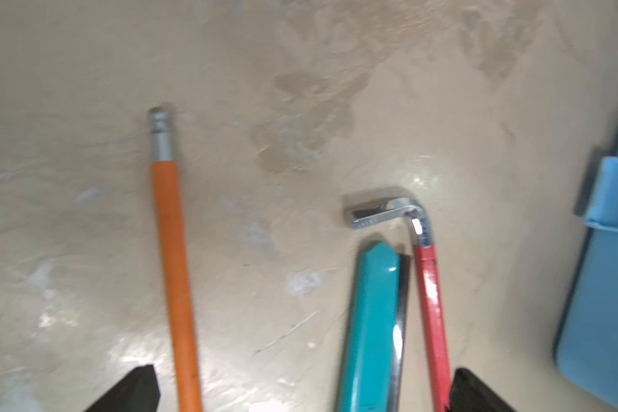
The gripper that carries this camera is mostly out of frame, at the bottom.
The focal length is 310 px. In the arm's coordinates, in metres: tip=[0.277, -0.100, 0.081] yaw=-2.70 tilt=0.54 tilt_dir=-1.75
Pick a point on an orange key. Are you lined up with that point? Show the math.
Orange key: pixel (175, 279)
Where the gripper would land: (254, 313)
Error right in the image ≈ -0.036 m
Error up in the image ≈ 0.022 m
Image right, in the arm's axes = (cos(yaw), sin(yaw)) = (cos(-2.70), sin(-2.70)) = (-0.904, -0.427)
Image up, in the arm's axes = (-sin(yaw), cos(yaw)) = (0.427, -0.904)
Move = error right · image right + error up · image up = -0.036 · (-0.904, -0.427) + 0.022 · (0.427, -0.904) = (0.042, -0.005) m
Goal = tip + move = (0.277, -0.100) + (0.042, -0.005) = (0.319, -0.105) m
Length of the move = √(0.042² + (-0.005)²) = 0.042 m
Lined up (within 0.02 m)? 0.042 ≥ 0.02, so no
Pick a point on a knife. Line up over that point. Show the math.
Knife: pixel (368, 350)
Where the gripper would land: (254, 313)
Error right in the image ≈ 0.060 m
Error up in the image ≈ -0.022 m
Image right, in the arm's axes = (cos(yaw), sin(yaw)) = (cos(-2.70), sin(-2.70)) = (-0.904, -0.427)
Image up, in the arm's axes = (-sin(yaw), cos(yaw)) = (0.427, -0.904)
Move = error right · image right + error up · image up = 0.060 · (-0.904, -0.427) + (-0.022) · (0.427, -0.904) = (-0.064, -0.006) m
Goal = tip + move = (0.277, -0.100) + (-0.064, -0.006) = (0.213, -0.106) m
Length of the move = √((-0.064)² + (-0.006)²) = 0.064 m
Lined up before moving (within 0.02 m)? 0.064 ≥ 0.02, so no
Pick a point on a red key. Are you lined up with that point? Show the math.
Red key: pixel (432, 326)
Where the gripper would land: (254, 313)
Error right in the image ≈ 0.107 m
Error up in the image ≈ -0.017 m
Image right, in the arm's axes = (cos(yaw), sin(yaw)) = (cos(-2.70), sin(-2.70)) = (-0.904, -0.427)
Image up, in the arm's axes = (-sin(yaw), cos(yaw)) = (0.427, -0.904)
Move = error right · image right + error up · image up = 0.107 · (-0.904, -0.427) + (-0.017) · (0.427, -0.904) = (-0.104, -0.030) m
Goal = tip + move = (0.277, -0.100) + (-0.104, -0.030) = (0.173, -0.130) m
Length of the move = √((-0.104)² + (-0.030)²) = 0.108 m
Lined up (within 0.02 m)? 0.108 ≥ 0.02, so no
